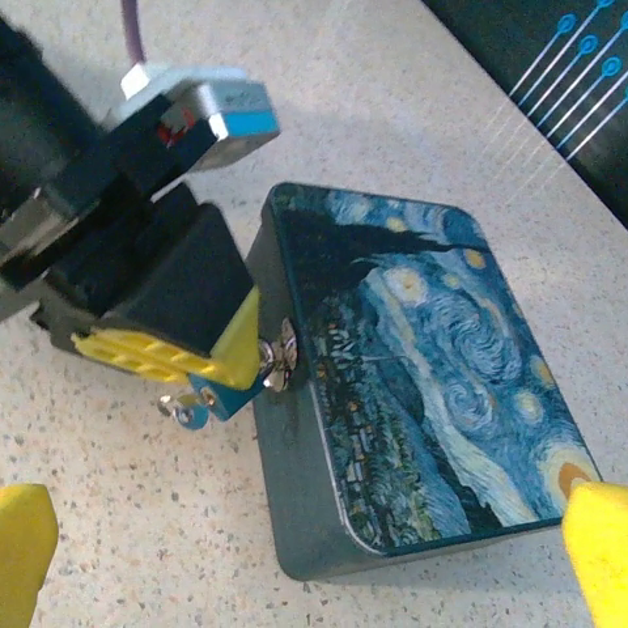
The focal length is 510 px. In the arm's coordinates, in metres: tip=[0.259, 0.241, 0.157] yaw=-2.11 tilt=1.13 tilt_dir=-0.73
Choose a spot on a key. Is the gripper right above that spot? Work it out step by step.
Key: pixel (181, 411)
Going straight down, the gripper lands at: (172, 608)
Error right in the picture ≈ -0.015 m
Error up in the picture ≈ 0.058 m
Picture right, in the arm's axes = (cos(yaw), sin(yaw)) = (cos(-2.11), sin(-2.11)) = (-0.513, -0.858)
Picture up, in the arm's axes = (-sin(yaw), cos(yaw)) = (0.858, -0.513)
Move = error right × picture right + error up × picture up = -0.015 × (-0.513, -0.858) + 0.058 × (0.858, -0.513) = (0.057, -0.017) m
Goal = tip + move = (0.259, 0.241) + (0.057, -0.017) = (0.316, 0.224) m
Distance to move = √(0.057² + (-0.017)²) = 0.059 m
Lined up (within 0.02 m)? 0.059 ≥ 0.02, so no
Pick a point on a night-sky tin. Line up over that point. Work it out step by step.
Night-sky tin: pixel (442, 353)
Going straight down, the gripper lands at: (172, 608)
Error right in the picture ≈ 0.092 m
Error up in the picture ≈ 0.095 m
Picture right, in the arm's axes = (cos(yaw), sin(yaw)) = (cos(-2.11), sin(-2.11)) = (-0.513, -0.858)
Picture up, in the arm's axes = (-sin(yaw), cos(yaw)) = (0.858, -0.513)
Move = error right × picture right + error up × picture up = 0.092 × (-0.513, -0.858) + 0.095 × (0.858, -0.513) = (0.034, -0.128) m
Goal = tip + move = (0.259, 0.241) + (0.034, -0.128) = (0.293, 0.113) m
Distance to move = √(0.034² + (-0.128)²) = 0.132 m
Lined up before the move (within 0.02 m)? 0.132 ≥ 0.02, so no
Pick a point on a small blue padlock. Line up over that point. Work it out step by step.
Small blue padlock: pixel (223, 390)
Going straight down, the gripper lands at: (172, 608)
Error right in the picture ≈ -0.001 m
Error up in the picture ≈ 0.068 m
Picture right, in the arm's axes = (cos(yaw), sin(yaw)) = (cos(-2.11), sin(-2.11)) = (-0.513, -0.858)
Picture up, in the arm's axes = (-sin(yaw), cos(yaw)) = (0.858, -0.513)
Move = error right × picture right + error up × picture up = -0.001 × (-0.513, -0.858) + 0.068 × (0.858, -0.513) = (0.059, -0.034) m
Goal = tip + move = (0.259, 0.241) + (0.059, -0.034) = (0.318, 0.207) m
Distance to move = √(0.059² + (-0.034)²) = 0.068 m
Lined up before the move (within 0.02 m)? 0.068 ≥ 0.02, so no
